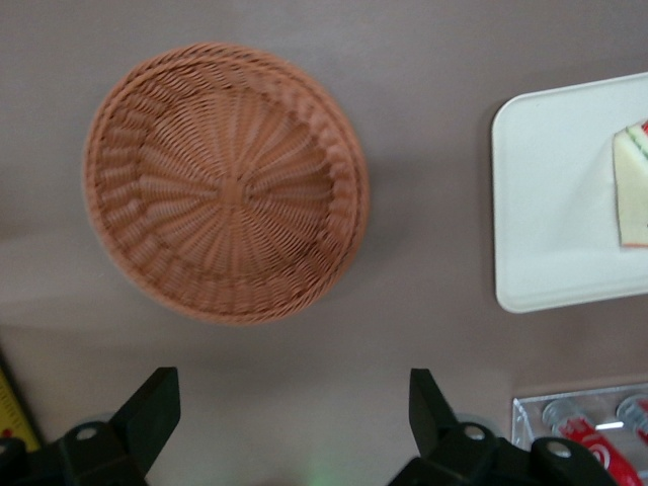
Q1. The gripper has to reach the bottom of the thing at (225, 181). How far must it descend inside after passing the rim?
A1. 4.7 centimeters

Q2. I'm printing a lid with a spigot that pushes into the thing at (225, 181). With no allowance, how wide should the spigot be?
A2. 27.4 centimeters

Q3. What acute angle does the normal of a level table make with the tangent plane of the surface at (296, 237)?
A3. 84 degrees

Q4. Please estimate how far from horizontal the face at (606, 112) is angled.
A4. 0 degrees

